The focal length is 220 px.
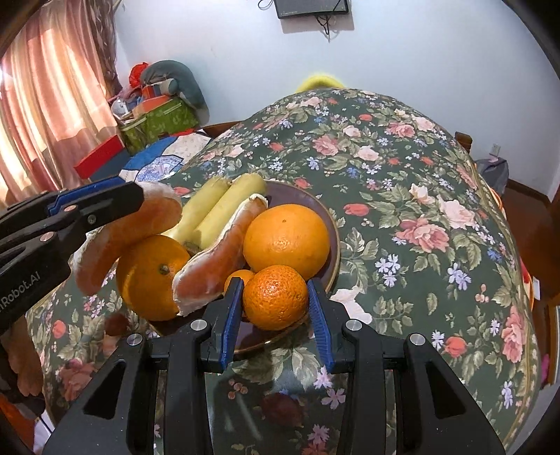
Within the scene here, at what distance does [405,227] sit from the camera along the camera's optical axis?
0.624ft

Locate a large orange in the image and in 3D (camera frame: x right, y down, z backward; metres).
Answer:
(287, 241), at (0.009, 0.006, -0.140)

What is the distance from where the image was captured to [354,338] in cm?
6.8

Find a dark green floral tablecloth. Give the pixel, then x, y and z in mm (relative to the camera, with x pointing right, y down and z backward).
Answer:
[402,182], at (165, -64, -238)

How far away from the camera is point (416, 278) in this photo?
14.5 centimetres

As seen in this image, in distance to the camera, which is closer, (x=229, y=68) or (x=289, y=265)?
(x=289, y=265)

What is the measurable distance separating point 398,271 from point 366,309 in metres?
0.044

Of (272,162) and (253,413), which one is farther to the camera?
(272,162)

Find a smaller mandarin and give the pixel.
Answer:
[241,274]

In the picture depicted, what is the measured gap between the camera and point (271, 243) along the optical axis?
14.2cm

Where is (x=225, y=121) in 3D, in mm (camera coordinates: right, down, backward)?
(-375, -852, -1489)

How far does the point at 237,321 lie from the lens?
9.3 centimetres

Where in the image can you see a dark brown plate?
[331, 224]

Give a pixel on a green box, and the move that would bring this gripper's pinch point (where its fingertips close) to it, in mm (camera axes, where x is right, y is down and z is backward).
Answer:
[157,122], offset (-793, -783, -1058)

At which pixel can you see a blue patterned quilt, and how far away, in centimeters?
(164, 154), 84.1 centimeters

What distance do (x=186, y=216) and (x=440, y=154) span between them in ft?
1.333

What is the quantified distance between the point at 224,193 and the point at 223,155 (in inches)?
8.87

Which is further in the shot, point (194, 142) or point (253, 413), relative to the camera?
point (194, 142)

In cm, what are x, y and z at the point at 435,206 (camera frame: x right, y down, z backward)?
(19.2, -3.1, -20.4)

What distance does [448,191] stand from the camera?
0.709 ft

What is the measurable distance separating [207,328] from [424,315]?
15.2 cm

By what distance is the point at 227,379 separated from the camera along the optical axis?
0.121 meters

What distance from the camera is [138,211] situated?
114 millimetres
